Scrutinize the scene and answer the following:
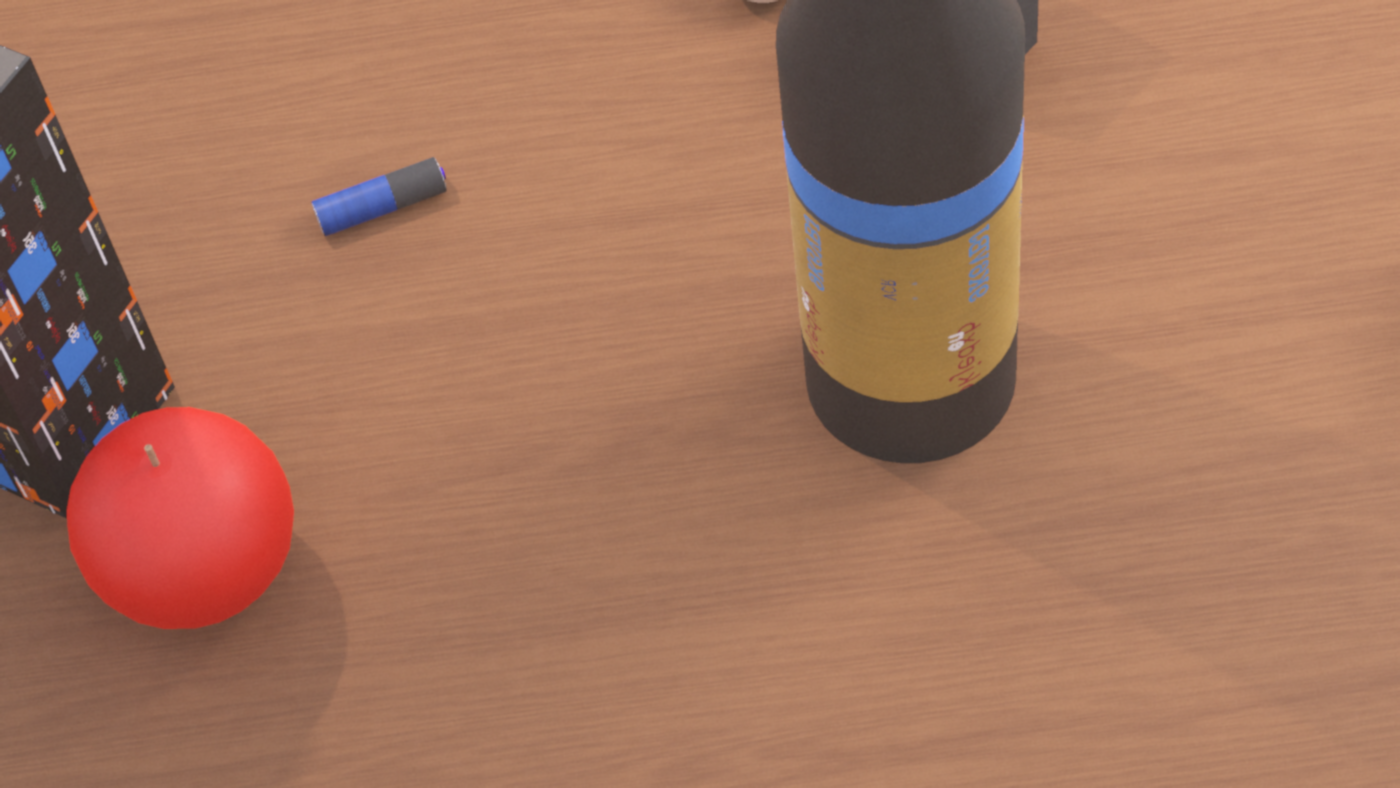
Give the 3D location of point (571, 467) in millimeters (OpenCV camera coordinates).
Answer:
(-46, 26, 977)

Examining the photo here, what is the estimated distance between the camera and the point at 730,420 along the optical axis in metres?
0.982

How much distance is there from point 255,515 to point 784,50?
0.242m

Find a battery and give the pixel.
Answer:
[379,196]

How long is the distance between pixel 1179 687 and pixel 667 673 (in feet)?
0.563

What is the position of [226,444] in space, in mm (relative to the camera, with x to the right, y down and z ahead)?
(-159, 17, 917)

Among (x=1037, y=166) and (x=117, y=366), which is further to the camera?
(x=1037, y=166)

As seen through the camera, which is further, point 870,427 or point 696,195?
point 696,195

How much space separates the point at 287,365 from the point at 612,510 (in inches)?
5.52

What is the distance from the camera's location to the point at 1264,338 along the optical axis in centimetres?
98.3

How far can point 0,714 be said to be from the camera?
940mm

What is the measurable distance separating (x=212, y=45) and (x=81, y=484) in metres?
0.252

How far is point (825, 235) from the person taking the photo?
87.1 cm

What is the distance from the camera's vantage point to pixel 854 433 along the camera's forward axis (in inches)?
37.83

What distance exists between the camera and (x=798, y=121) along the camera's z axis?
83.4 centimetres

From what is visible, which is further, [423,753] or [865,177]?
[423,753]

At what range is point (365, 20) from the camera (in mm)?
1102

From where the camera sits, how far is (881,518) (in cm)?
95.4
